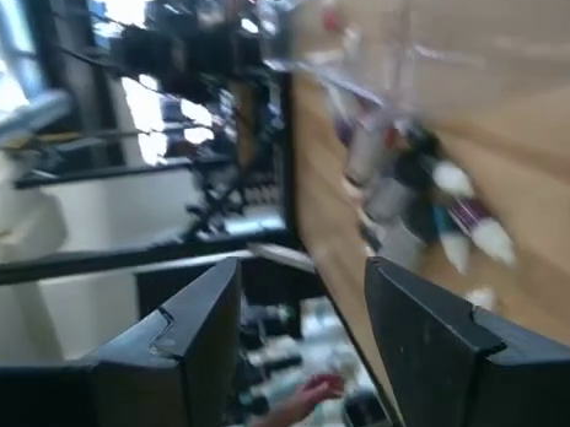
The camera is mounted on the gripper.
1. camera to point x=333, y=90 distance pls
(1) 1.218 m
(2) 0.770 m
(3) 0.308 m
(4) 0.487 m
4
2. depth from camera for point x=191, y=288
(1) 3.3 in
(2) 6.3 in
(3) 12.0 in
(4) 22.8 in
1
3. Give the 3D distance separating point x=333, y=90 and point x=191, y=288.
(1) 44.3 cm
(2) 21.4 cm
1
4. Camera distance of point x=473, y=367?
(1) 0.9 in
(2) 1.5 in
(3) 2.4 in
3
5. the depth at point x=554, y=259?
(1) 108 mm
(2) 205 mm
2
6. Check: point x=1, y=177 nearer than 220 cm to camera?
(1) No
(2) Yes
1
